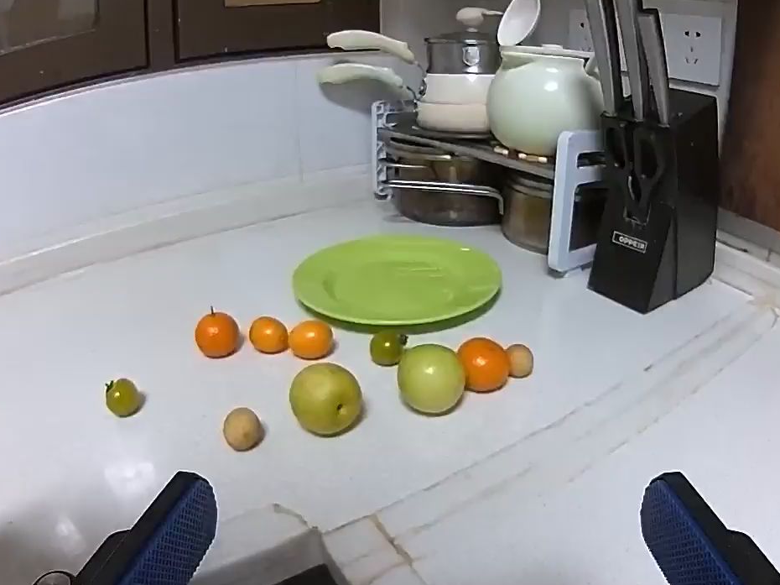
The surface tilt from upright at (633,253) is 7 degrees.
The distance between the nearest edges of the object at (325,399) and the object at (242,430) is 2.4 centimeters.
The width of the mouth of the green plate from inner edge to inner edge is 19.3 centimeters.
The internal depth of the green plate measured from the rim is 1.5 centimeters.
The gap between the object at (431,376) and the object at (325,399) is 3.0 centimeters.
